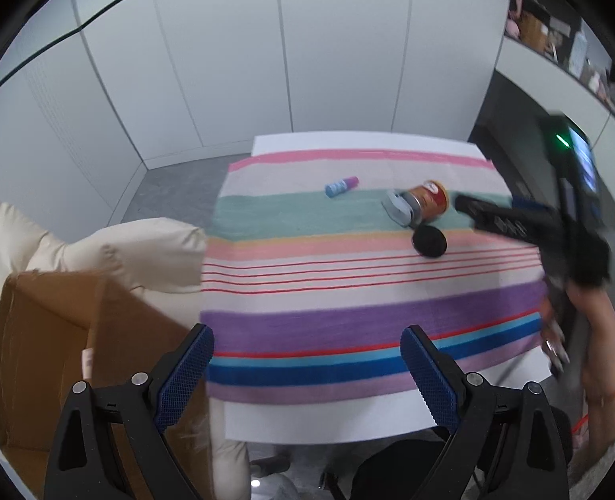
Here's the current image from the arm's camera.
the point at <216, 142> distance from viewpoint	42.8 inches
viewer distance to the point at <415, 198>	12.1 inches
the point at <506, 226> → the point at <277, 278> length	10.4 inches
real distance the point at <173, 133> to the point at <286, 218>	41.8 inches
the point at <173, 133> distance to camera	39.5 inches
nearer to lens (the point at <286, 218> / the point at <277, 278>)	the point at <277, 278>
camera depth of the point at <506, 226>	5.7 inches
